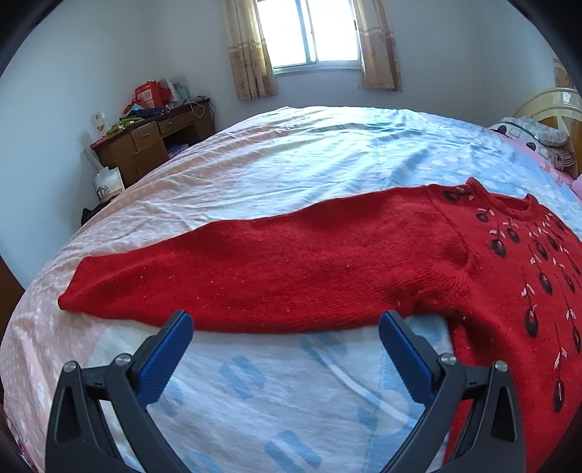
Is the gap between the camera and the spot at pixel column 188, row 392 smaller than 5.6 cm?
Answer: No
From where this photo was taken, how far away is the spot at pixel column 383, row 373 (centimeters)? Roughly is fine.
Answer: I'd estimate 11 cm.
How far is the spot at pixel column 248, row 341 from where the picture was taken (centimeters)? Roughly is fine.
Answer: 14 cm, roughly.
Who's farther from the camera here, the bed seen at column 291, row 160 or the spot at pixel column 137, row 286?
Answer: Looks like the bed seen at column 291, row 160.
Say the depth of the spot at pixel column 235, row 75. (Unit: centimeters) Roughly is fine.
Answer: 160 cm, roughly.
Looking at this photo, is the spot at pixel column 374, row 123 farther from the camera than the spot at pixel column 331, row 416?
Answer: Yes
What distance is there between the spot at pixel column 188, row 392 and the bed seen at column 291, row 160 (centimeters)? Roughly is fine.
Answer: Close to 38 cm.
